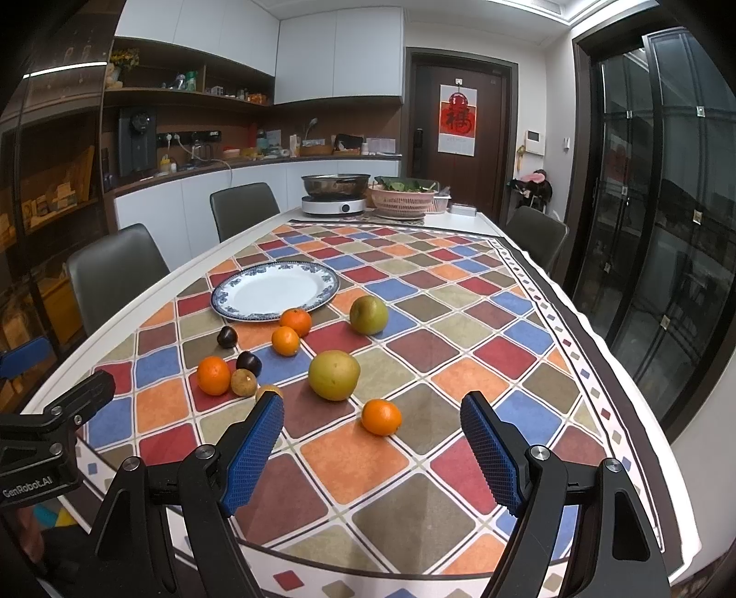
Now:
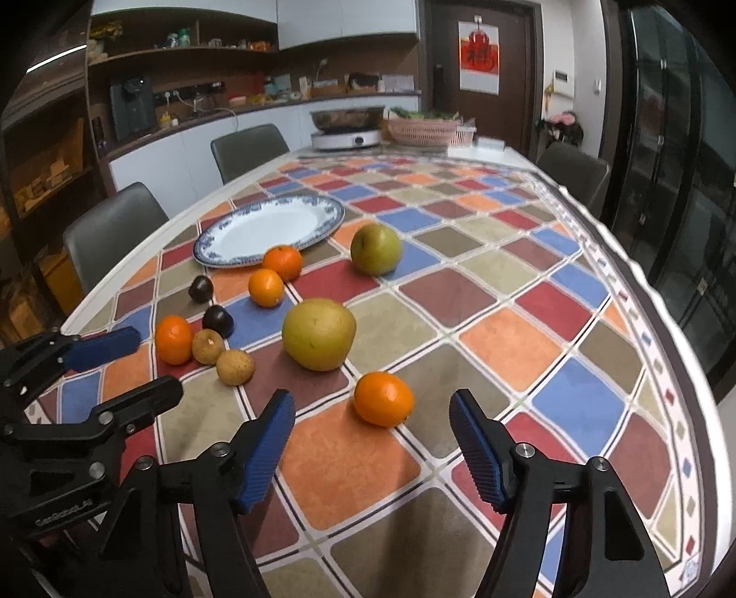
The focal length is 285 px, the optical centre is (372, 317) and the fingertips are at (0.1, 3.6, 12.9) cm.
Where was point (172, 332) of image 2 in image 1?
[216, 370]
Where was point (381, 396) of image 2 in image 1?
[381, 415]
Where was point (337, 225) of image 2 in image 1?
[335, 293]
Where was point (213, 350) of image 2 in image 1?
[251, 385]
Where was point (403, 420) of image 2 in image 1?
[394, 431]
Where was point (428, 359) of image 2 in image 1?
[409, 394]
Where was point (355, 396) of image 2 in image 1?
[362, 416]
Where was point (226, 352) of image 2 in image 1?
[263, 386]
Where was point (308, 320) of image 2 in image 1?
[330, 365]
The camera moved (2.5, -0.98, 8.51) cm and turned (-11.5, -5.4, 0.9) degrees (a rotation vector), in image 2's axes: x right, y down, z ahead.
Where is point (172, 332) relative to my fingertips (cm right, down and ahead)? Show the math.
Same point in image 1: (216, 370)
Lens distortion: too large to triangulate
Depth by eye ≈ 18.0 cm
Right of the camera ≈ -15.4 cm
Down from the camera ≈ 1.2 cm
Offset = (right, down, depth) - fingertips = (-15.4, 1.2, 18.0) - (0.1, 3.6, 12.9) = (-15.5, -2.4, 5.1) cm
Between the fingers? no
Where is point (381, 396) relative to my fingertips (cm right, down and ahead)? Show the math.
Same point in image 1: (381, 415)
Lens distortion: small
Without the rotation = (381, 415) rotated by (11.5, 5.4, -0.9) degrees = (408, 354)
Parallax in y = 354 - 396 = -42 px
Pixels from centre = 354 - 317 = 37 px
Depth = (focal length * move down - pixels from centre * move ahead) / parallax = (285 * (-0.98) - 37 * 8.51) / (-42) = (-279.3 - 314.87) / (-42) = -594.17 / (-42) = 14.1 cm
Right of the camera = (x - centre x) * depth / focal length = (381 - 372) * 14.1 / 285 = 0.4 cm
Down from the camera = (y - centre y) * depth / focal length = (396 - 317) * 14.1 / 285 = 3.9 cm
Offset = (right, down, depth) - fingertips = (0.4, 3.9, 14.1) - (0.1, 3.6, 12.9) = (0.3, 0.3, 1.2) cm
Between the fingers? maybe
